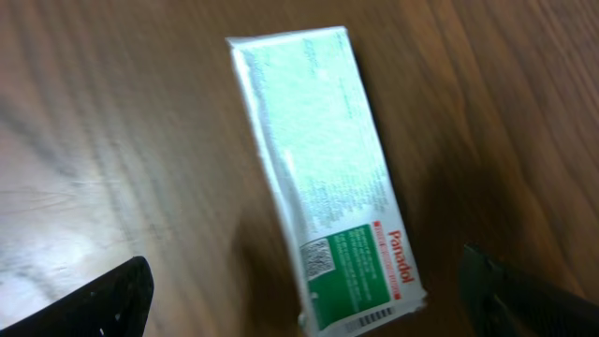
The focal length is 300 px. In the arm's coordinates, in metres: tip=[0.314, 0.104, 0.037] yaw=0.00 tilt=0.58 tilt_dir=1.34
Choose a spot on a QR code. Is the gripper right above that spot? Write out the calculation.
QR code: pixel (319, 262)
Spot straight below the gripper: (281, 255)
Offset right in the picture ≈ 0.012 m
Offset up in the picture ≈ 0.000 m
Picture right, in the arm's axes = (cos(yaw), sin(yaw)) = (cos(0.00), sin(0.00)) = (1.000, 0.000)
Picture up, in the arm's axes = (-sin(yaw), cos(yaw)) = (0.000, 1.000)
Move = offset right · picture right + offset up · picture up = 0.012 · (1.000, 0.000) + 0.000 · (0.000, 1.000) = (0.012, 0.000) m
New position = tip + move = (0.314, 0.104) + (0.012, 0.000) = (0.326, 0.104) m
Length of the move = √(0.012² + 0.000²) = 0.012 m
Lined up (within 0.02 m)? 0.012 < 0.02, so yes
